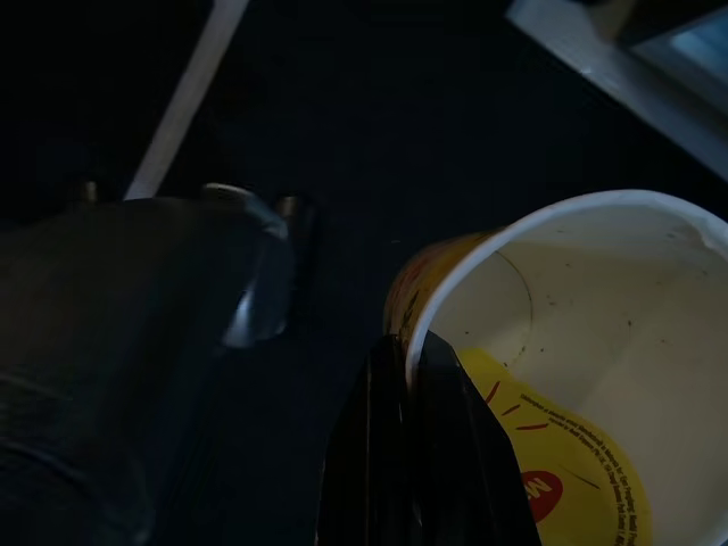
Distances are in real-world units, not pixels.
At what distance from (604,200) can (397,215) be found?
0.579 m

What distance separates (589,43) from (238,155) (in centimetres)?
48.6

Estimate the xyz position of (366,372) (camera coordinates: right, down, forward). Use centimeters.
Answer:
(0.0, 1.9, 8.2)

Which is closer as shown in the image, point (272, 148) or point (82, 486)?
point (82, 486)

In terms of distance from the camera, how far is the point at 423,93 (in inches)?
24.05

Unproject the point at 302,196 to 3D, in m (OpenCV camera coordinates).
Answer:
(-0.085, -0.098, 0.632)

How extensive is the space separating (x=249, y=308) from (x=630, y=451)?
21.8cm

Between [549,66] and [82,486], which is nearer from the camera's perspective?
[82,486]

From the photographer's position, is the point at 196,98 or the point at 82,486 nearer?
the point at 82,486

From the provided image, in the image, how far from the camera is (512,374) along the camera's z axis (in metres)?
0.171

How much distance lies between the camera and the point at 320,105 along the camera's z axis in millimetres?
607

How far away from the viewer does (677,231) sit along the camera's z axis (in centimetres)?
8.4

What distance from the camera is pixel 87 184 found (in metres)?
0.607

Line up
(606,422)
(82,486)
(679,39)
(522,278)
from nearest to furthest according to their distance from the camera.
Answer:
(82,486)
(606,422)
(522,278)
(679,39)

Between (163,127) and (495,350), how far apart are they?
57.3 cm

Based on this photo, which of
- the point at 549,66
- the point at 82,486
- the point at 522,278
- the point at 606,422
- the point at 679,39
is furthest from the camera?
the point at 549,66

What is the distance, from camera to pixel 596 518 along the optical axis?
11.1 cm

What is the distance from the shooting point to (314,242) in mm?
649

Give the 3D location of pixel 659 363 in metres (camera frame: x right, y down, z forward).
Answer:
(0.083, 0.027, 0.129)

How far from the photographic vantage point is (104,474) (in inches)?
4.33

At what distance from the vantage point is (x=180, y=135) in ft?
1.997

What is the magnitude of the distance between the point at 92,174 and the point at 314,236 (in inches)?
12.03
